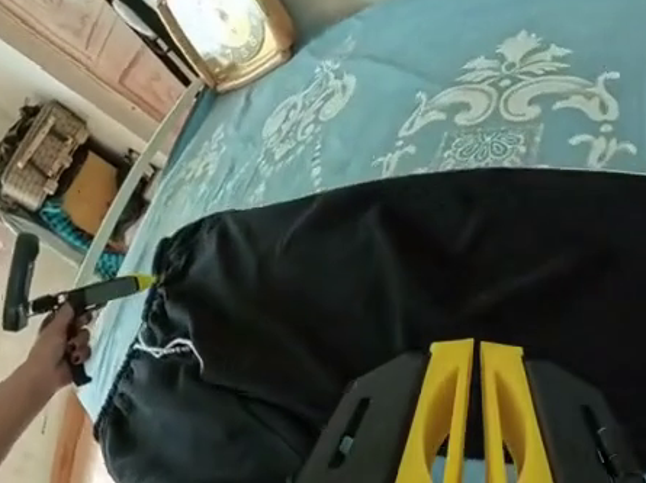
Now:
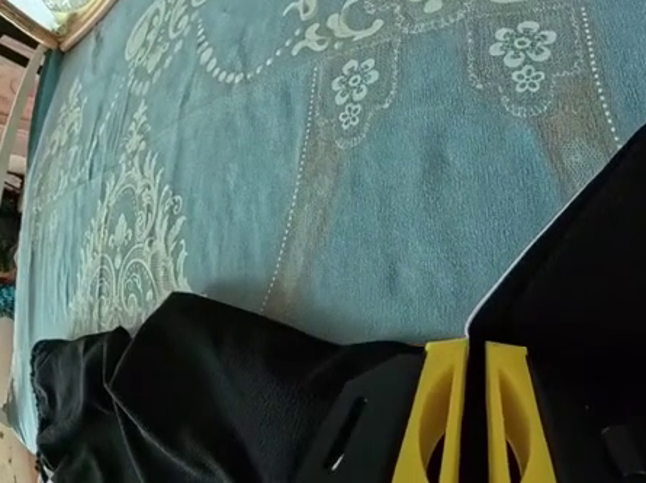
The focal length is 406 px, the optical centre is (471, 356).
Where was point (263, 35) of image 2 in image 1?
[356, 176]
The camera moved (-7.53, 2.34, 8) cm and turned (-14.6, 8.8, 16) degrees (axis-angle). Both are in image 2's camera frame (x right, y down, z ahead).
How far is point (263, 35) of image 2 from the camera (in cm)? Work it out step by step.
Same point in image 1: (356, 176)
Lens distortion: too large to triangulate
Depth by eye ≈ 25.3 cm
